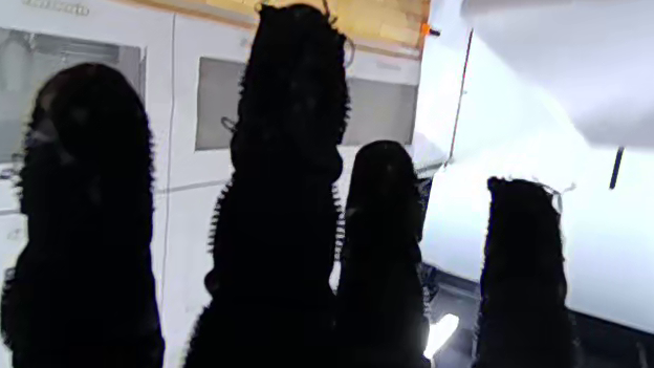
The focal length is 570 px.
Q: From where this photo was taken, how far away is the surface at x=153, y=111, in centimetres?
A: Roughly 65.4 centimetres.
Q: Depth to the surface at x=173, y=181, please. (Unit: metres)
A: Close to 0.704 metres.
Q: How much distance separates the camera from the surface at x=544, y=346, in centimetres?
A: 12.1 centimetres, roughly.
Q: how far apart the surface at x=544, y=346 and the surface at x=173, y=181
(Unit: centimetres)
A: Straight line: 62.9 centimetres.
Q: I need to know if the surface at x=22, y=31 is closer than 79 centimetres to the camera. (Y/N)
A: Y.
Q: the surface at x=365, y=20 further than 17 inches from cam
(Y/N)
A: Y.
